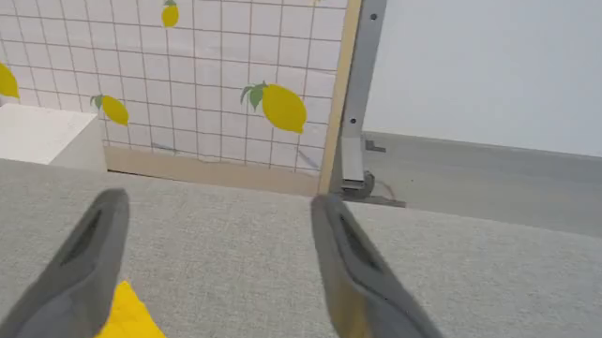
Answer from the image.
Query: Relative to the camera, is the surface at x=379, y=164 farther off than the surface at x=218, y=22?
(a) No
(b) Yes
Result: b
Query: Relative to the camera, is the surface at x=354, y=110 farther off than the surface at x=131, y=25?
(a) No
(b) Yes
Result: b
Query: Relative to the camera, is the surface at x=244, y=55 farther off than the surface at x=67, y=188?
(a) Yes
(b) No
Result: a
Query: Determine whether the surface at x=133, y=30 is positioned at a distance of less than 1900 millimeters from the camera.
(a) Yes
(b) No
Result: a
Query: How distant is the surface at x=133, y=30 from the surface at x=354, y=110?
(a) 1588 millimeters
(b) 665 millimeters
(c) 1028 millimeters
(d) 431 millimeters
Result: d
